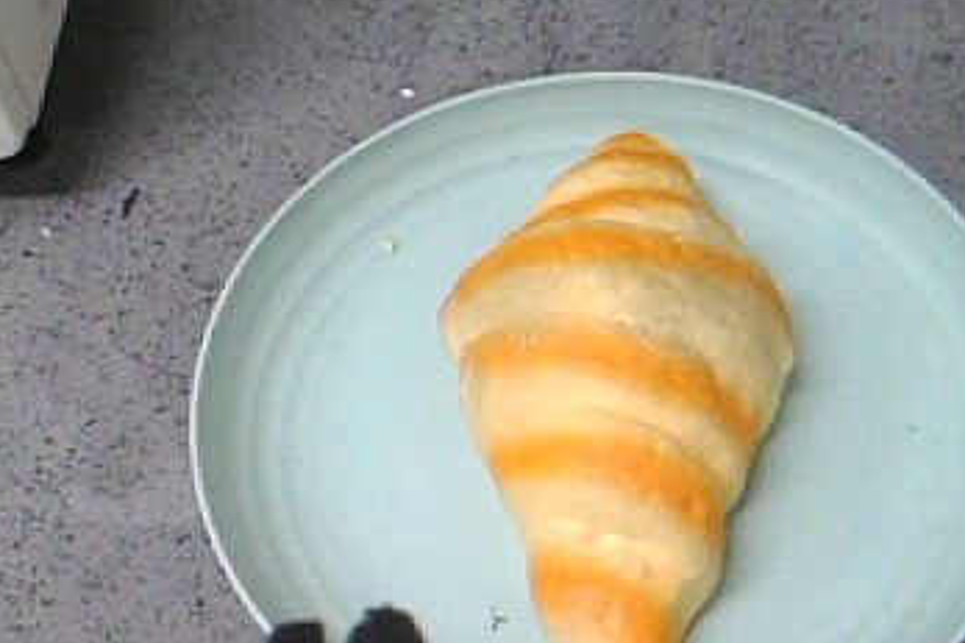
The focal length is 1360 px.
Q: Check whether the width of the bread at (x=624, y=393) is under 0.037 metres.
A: no
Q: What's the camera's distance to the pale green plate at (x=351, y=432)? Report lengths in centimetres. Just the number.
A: 36
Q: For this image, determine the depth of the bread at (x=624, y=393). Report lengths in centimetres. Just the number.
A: 30
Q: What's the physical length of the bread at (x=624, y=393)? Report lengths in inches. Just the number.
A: 4
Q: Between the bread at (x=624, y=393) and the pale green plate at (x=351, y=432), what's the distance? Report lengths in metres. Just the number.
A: 0.08
